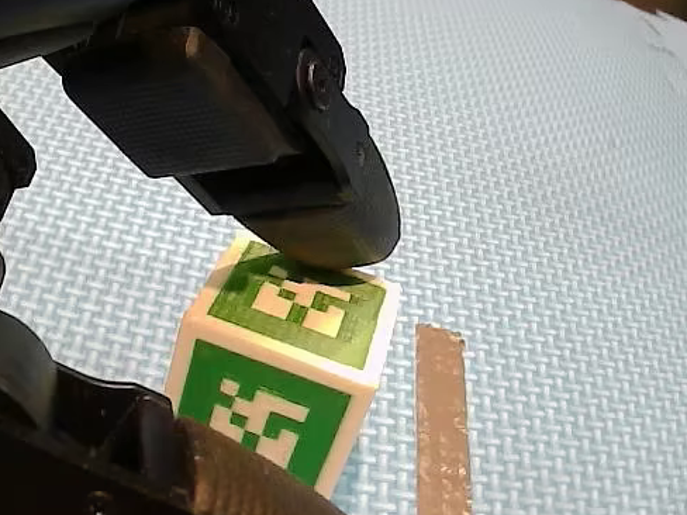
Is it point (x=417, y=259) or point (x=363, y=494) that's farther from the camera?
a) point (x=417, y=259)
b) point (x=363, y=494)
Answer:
a
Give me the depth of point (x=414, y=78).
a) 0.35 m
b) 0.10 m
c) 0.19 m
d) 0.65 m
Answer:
a
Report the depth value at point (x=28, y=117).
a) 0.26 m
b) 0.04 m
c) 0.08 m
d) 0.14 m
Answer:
a
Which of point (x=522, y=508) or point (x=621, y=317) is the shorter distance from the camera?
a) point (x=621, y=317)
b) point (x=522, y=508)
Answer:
b
